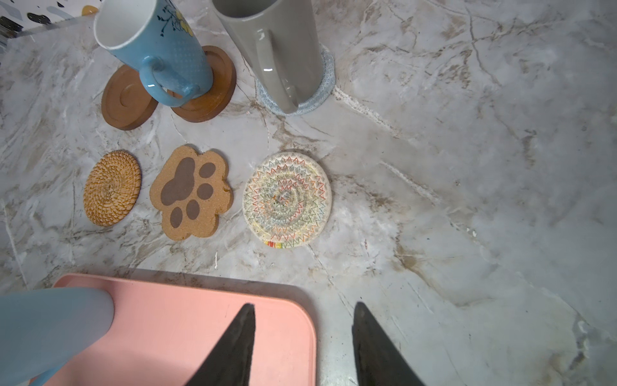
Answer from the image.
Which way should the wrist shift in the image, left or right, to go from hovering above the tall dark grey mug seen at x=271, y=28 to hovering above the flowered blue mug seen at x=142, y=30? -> left
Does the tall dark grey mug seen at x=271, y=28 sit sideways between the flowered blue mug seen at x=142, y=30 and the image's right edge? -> yes
